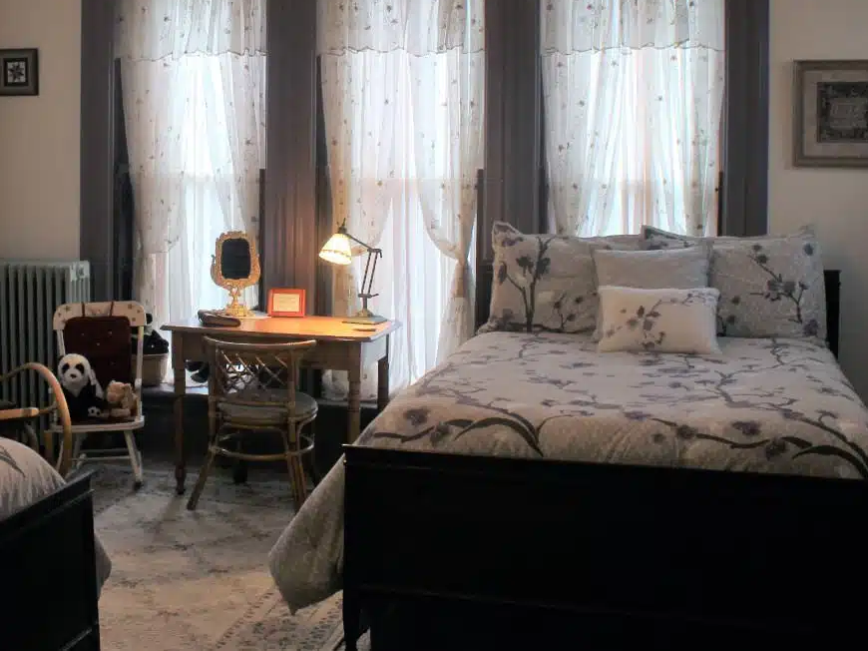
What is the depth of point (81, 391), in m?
5.102
